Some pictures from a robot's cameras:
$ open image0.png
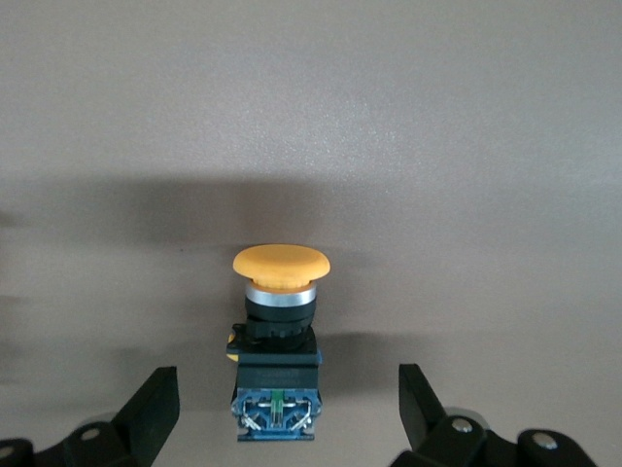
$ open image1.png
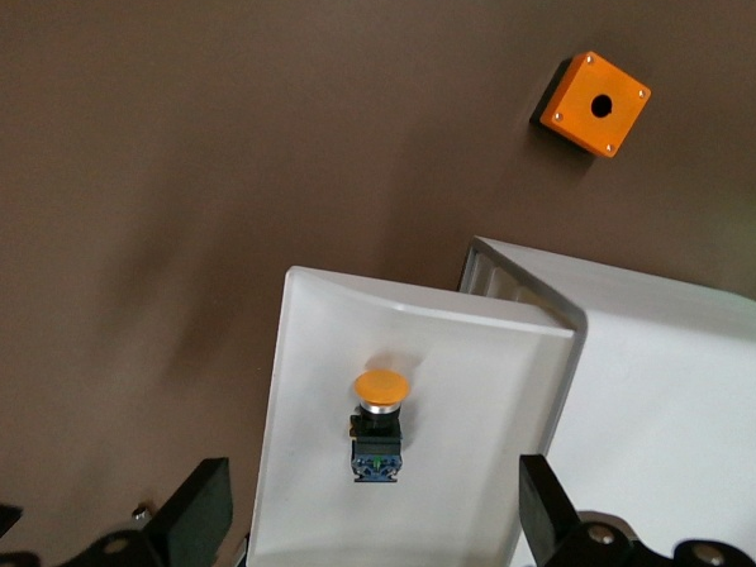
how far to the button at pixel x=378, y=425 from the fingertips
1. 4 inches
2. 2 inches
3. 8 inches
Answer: 3
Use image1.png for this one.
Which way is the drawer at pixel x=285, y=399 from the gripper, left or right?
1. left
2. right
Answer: 1
